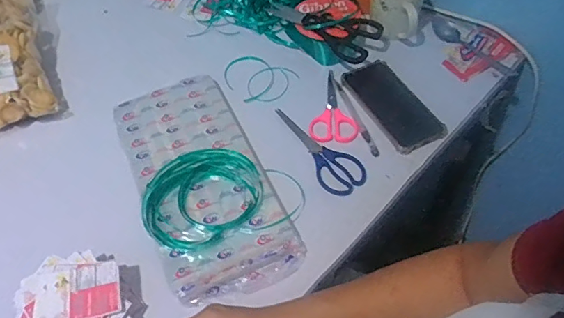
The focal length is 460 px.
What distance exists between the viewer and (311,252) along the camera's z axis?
561mm

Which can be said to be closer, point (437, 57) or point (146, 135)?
point (146, 135)

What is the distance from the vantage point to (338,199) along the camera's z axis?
60.3 cm

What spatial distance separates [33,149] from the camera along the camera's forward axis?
68.6 cm

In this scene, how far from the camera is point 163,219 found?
56.0cm

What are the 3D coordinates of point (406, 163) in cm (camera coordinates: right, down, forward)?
(17.0, 0.6, 63.5)

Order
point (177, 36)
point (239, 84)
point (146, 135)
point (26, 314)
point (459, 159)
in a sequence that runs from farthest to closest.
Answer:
point (459, 159) > point (177, 36) > point (239, 84) > point (146, 135) > point (26, 314)

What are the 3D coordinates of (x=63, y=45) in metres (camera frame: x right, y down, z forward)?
(-0.377, -0.195, 0.801)

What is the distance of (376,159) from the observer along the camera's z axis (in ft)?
2.091

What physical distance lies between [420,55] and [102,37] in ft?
1.788

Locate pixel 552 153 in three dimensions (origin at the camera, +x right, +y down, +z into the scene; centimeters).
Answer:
(52.1, -1.0, 89.3)

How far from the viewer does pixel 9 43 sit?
0.685 meters

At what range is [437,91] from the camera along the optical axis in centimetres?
70.9

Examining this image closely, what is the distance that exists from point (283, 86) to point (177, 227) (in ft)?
0.936

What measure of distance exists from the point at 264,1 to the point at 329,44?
17.1 centimetres

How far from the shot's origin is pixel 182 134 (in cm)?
64.7

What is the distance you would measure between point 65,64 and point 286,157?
41.6 centimetres

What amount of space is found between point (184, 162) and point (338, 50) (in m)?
0.300

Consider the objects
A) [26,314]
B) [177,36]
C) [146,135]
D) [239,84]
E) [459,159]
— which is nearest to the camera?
[26,314]

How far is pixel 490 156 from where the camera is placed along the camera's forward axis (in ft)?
3.071

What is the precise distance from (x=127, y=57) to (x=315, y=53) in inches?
12.38

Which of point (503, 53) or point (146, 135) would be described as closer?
point (146, 135)

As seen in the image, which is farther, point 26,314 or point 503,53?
point 503,53
